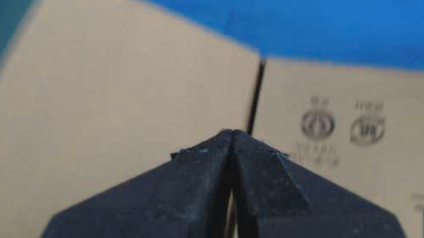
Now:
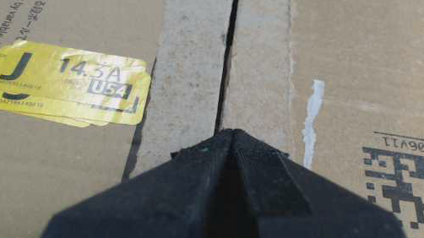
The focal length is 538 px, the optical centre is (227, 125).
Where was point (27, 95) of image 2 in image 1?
out of view
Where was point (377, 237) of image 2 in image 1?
on the gripper
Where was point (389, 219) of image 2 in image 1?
on the gripper
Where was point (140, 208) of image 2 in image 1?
on the gripper
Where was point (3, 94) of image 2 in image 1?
out of view
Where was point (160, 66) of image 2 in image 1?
out of view
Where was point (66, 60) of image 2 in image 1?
out of view
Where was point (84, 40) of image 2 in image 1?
out of view
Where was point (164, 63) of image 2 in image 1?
out of view
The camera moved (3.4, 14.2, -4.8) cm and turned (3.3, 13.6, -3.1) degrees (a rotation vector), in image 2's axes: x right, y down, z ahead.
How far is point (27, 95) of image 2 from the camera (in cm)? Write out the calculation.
In image 1: out of view, so can't triangulate
Depth ~ 17.7 cm
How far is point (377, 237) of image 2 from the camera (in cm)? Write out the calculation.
In image 1: it moves with the camera, so can't triangulate
Depth ~ 7.4 cm
